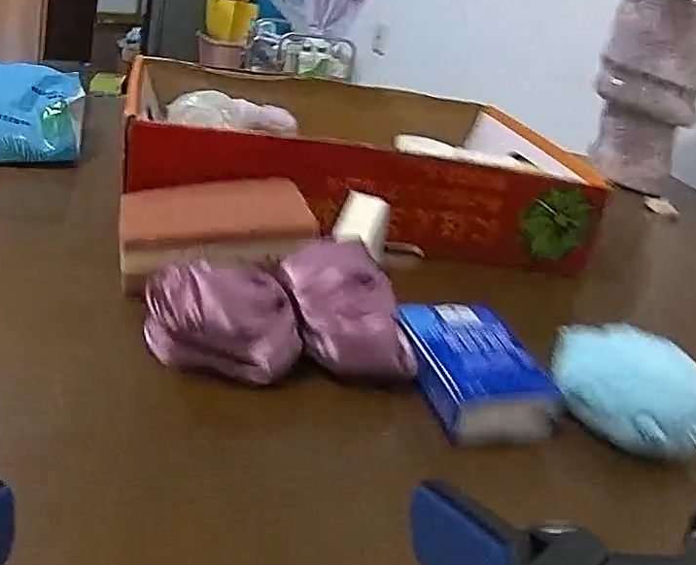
[request] In this image, is pixel <217, 525> over 10 cm away from the camera?
[reply] Yes
[request] How much is the distance from pixel <121, 25> to pixel <439, 126>, in cm? A rough figure will do.
[reply] 426 cm
[request] From the camera, how far is pixel <520, 354>, in cm? A rough figure will do.
[reply] 33 cm
[request] Could you estimate how far pixel <166, 544> is from the camera, in cm? A rough figure will do.
[reply] 21 cm
[request] please estimate depth for pixel <109, 558>
(Unit: cm) A rough figure will do.
[reply] 20 cm
[request] What's the range from the camera to pixel <439, 126>, in cm? A rough figure will do.
[reply] 67 cm
[request] Is the separation between pixel <589, 390> and the camera under 40 cm?
[reply] Yes
